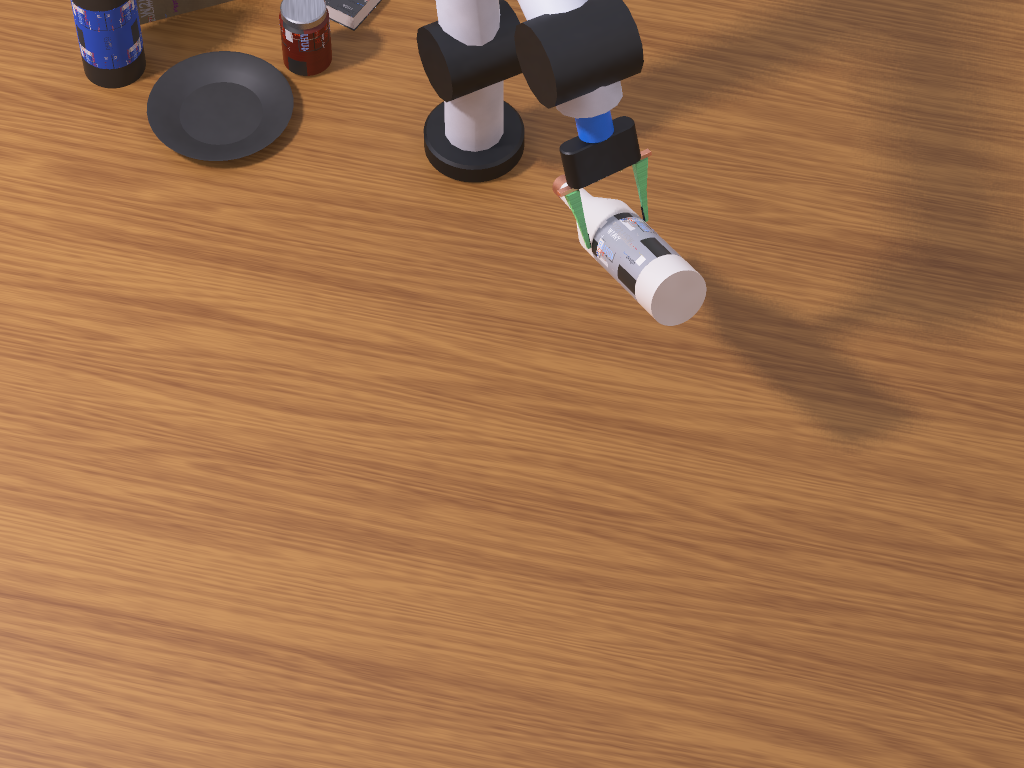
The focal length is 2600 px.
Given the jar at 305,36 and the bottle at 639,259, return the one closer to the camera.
bottle
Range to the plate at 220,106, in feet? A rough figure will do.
12
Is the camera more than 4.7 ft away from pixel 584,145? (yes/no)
Yes
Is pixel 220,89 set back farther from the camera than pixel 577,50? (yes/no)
Yes
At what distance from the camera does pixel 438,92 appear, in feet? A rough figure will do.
11
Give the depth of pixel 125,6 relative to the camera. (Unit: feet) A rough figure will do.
12
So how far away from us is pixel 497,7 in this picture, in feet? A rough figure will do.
11
